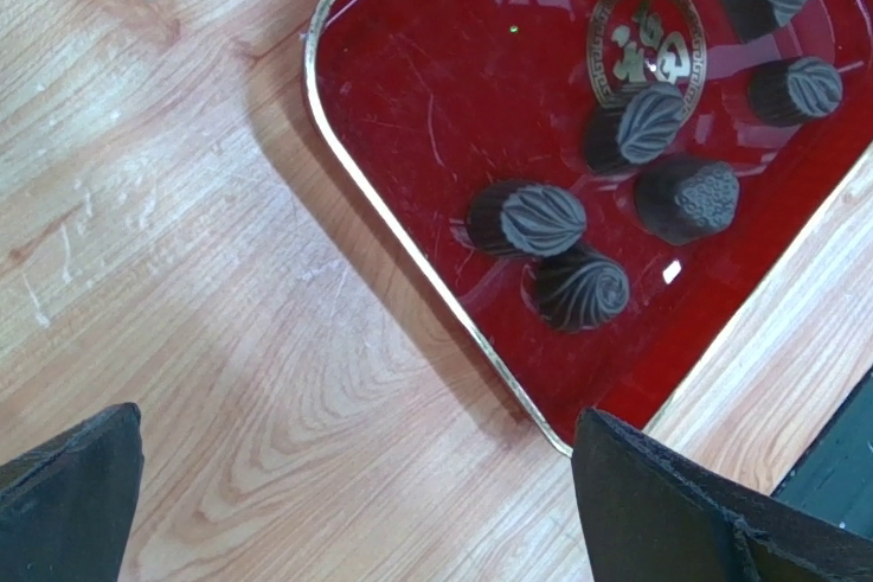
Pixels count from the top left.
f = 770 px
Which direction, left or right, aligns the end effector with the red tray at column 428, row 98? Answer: right
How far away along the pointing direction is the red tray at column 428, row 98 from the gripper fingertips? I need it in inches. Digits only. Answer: 4.5
